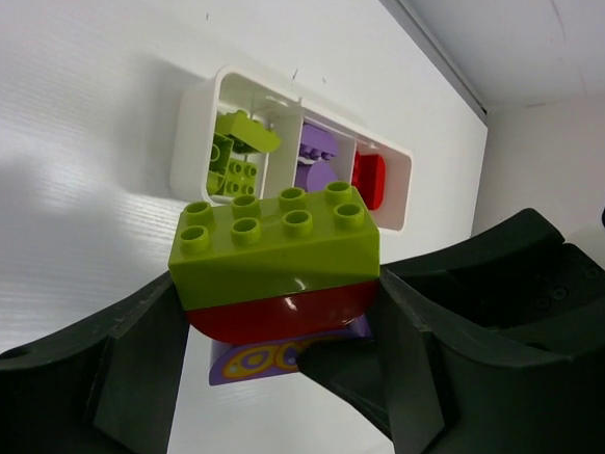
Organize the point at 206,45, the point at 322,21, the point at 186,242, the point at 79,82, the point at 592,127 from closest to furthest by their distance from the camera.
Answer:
the point at 186,242
the point at 79,82
the point at 206,45
the point at 322,21
the point at 592,127

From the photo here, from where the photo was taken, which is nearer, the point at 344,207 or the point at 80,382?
the point at 80,382

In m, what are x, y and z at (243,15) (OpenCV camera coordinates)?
(-0.051, -0.182, 0.347)

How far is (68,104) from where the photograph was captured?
25.3 cm

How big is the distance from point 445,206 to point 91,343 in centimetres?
68.7

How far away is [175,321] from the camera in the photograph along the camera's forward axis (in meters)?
0.123

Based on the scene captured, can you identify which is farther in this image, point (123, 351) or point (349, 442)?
point (349, 442)

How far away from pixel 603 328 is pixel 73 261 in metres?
0.284

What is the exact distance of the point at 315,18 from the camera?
41.3 centimetres

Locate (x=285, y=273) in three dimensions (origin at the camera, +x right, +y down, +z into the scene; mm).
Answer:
(-5, 14, 126)

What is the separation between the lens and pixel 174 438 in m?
0.336

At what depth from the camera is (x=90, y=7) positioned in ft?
0.843

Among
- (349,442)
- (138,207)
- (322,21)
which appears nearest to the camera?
(138,207)

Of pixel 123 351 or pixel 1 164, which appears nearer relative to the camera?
pixel 123 351

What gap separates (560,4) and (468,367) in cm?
67.1

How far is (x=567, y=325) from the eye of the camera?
14.8 cm

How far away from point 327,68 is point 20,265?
0.337 m

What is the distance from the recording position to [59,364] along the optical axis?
6.5cm

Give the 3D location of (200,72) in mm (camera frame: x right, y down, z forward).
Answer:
(-81, -123, 321)

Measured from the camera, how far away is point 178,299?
4.97 inches

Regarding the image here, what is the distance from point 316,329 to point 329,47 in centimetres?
37.3

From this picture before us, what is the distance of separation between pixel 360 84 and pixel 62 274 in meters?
0.373

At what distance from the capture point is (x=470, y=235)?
80.8cm
